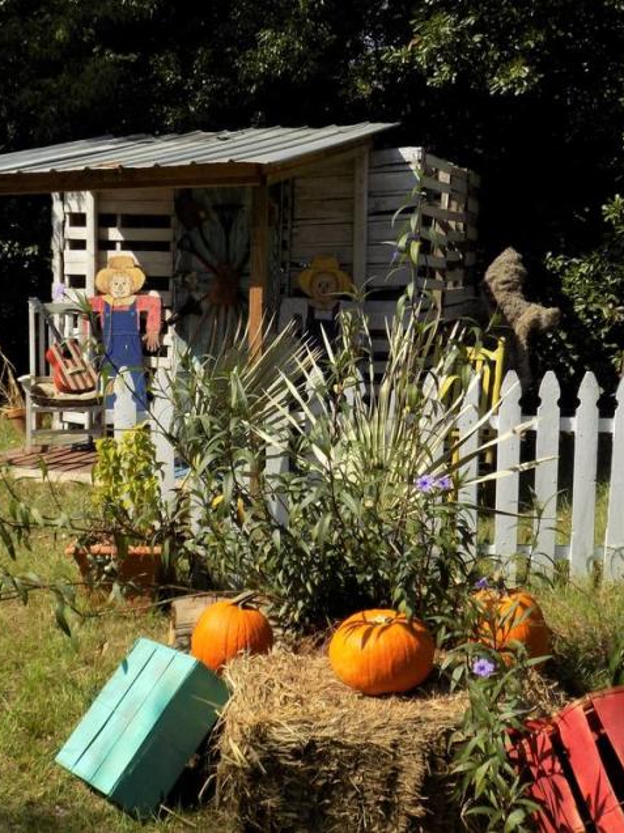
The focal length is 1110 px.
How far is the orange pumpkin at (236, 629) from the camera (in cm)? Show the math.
Endpoints: (190, 652), (267, 618)
Actual span ≈ 26.9 cm
Span in pixels = √((267 − 190)² + (652 − 618)²) = 84 px
Depth = focal length × actual span / span in pixels = 1110 × 26.9 / 84 = 355.5 cm
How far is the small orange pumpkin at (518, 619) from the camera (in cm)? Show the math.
Endpoints: (478, 629), (551, 629)
Actual span ≈ 23.2 cm
Span in pixels = 551 − 478 = 73 px
Depth = focal length × actual span / span in pixels = 1110 × 23.2 / 73 = 352.8 cm
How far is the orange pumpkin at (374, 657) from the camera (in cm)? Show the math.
Endpoints: (326, 651), (435, 650)
Actual span ≈ 30.9 cm
Span in pixels = √((435 − 326)² + (651 − 650)²) = 109 px
Depth = focal length × actual span / span in pixels = 1110 × 30.9 / 109 = 314.7 cm
